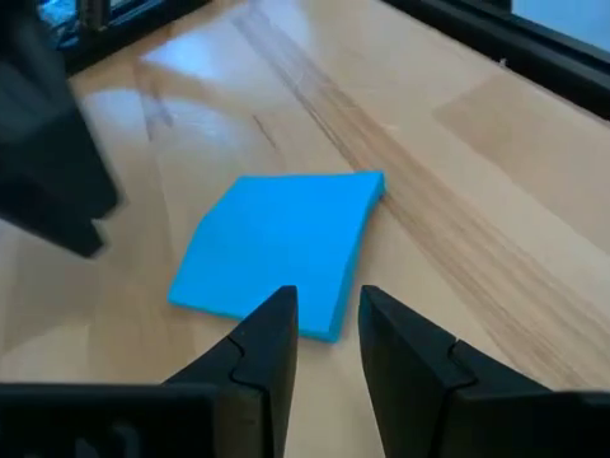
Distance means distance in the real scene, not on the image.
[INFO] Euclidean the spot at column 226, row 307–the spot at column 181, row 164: 108 millimetres
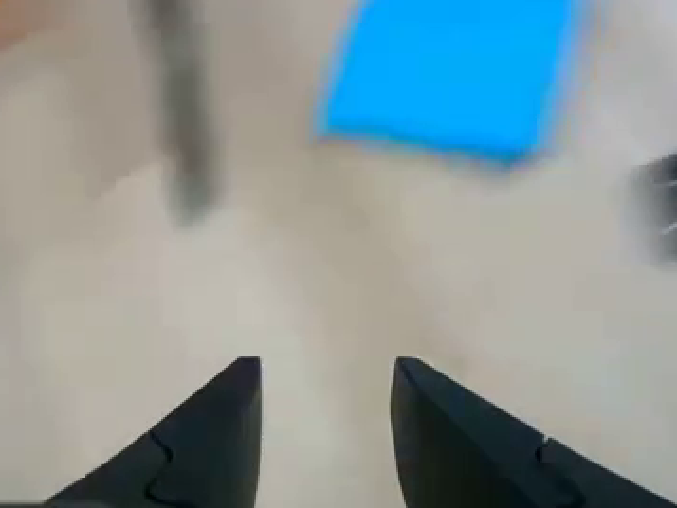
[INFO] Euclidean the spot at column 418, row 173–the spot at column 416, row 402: 148 millimetres
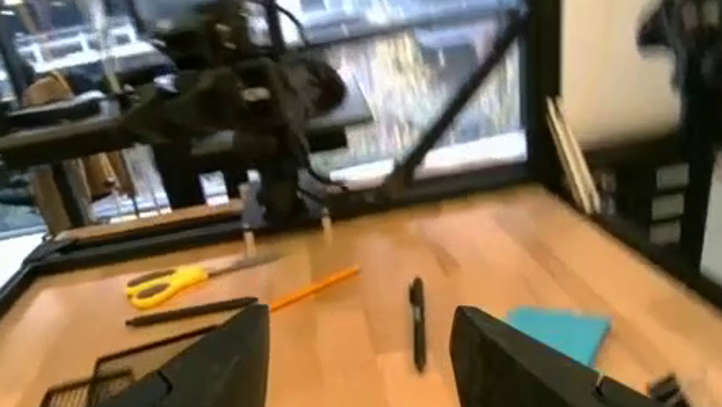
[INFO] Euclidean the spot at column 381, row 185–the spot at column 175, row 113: 318 millimetres
